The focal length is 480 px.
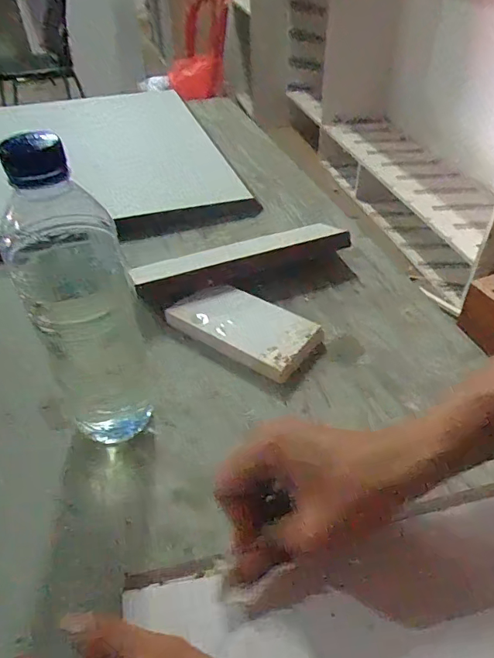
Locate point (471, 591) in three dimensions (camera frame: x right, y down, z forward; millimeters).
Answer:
(130, 151, 275)

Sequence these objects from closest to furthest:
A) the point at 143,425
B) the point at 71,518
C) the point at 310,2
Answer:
1. the point at 71,518
2. the point at 143,425
3. the point at 310,2

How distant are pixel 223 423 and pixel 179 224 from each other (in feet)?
1.038

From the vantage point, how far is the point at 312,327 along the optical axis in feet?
1.460

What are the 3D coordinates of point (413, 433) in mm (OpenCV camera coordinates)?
(94, 59, 270)

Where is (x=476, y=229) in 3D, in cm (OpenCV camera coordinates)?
(78.4, -34.0, 162.9)

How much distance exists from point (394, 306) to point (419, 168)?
5.801 ft

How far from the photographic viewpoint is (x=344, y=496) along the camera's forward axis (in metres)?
0.262

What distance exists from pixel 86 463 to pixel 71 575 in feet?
0.268

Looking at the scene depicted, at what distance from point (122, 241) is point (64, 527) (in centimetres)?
37.3

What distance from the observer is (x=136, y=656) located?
0.730ft

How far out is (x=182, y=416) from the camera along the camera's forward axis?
400 mm

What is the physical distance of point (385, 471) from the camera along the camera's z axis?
0.263 metres

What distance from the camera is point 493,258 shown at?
1.506 meters

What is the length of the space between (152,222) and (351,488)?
0.444m

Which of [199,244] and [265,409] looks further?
[199,244]

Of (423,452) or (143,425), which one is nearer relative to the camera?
(423,452)

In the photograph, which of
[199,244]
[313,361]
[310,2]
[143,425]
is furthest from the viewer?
[310,2]

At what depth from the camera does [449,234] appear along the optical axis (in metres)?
1.670

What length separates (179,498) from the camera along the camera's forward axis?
343 millimetres

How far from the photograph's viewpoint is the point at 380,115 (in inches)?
89.57

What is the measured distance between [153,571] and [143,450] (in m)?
0.092

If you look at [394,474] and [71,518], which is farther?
[71,518]
